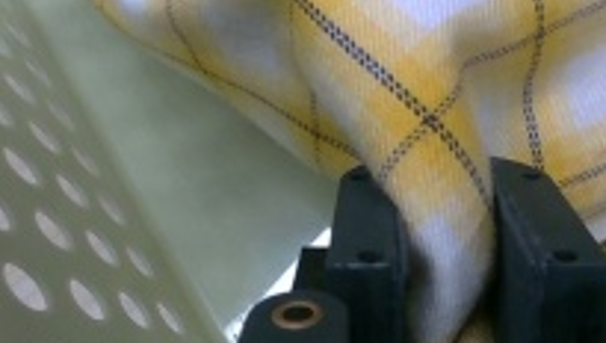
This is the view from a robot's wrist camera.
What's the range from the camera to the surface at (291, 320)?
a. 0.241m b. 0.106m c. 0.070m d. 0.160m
c.
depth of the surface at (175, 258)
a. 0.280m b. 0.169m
b.
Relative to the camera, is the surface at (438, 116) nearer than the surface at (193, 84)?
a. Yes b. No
a.
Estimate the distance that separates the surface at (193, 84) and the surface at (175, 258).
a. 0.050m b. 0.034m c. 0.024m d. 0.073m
a.
